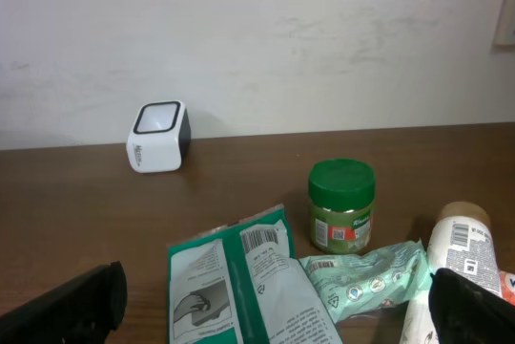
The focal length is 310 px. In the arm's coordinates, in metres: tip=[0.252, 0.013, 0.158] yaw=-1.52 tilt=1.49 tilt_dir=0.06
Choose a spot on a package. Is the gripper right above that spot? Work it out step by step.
Package: at (244, 300)
Spot straight below the gripper: below the image
Gap right in the image ≈ -0.037 m
Gap up in the image ≈ 0.110 m
Image right, in the arm's axes = (cos(yaw), sin(yaw)) = (cos(-1.52), sin(-1.52)) = (0.051, -0.999)
Image up, in the arm's axes = (-sin(yaw), cos(yaw)) = (0.999, 0.051)
Move = gap right * image right + gap up * image up = -0.037 * (0.051, -0.999) + 0.110 * (0.999, 0.051) = (0.108, 0.043) m
Goal = tip + move = (0.252, 0.013) + (0.108, 0.043) = (0.360, 0.056) m
Distance to move = sqrt(0.108^2 + 0.043^2) = 0.116 m
Lined up (within 0.02 m)? 0.116 >= 0.02, so no
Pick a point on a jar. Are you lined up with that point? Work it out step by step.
Jar: at (341, 177)
Spot straight below the gripper: below the image
Gap right in the image ≈ 0.062 m
Gap up in the image ≈ 0.200 m
Image right, in the arm's axes = (cos(yaw), sin(yaw)) = (cos(-1.52), sin(-1.52)) = (0.051, -0.999)
Image up, in the arm's axes = (-sin(yaw), cos(yaw)) = (0.999, 0.051)
Move = gap right * image right + gap up * image up = 0.062 * (0.051, -0.999) + 0.200 * (0.999, 0.051) = (0.203, -0.052) m
Goal = tip + move = (0.252, 0.013) + (0.203, -0.052) = (0.455, -0.039) m
Distance to move = sqrt(0.203^2 + (-0.052)^2) = 0.210 m
Lined up (within 0.02 m)? 0.210 >= 0.02, so no
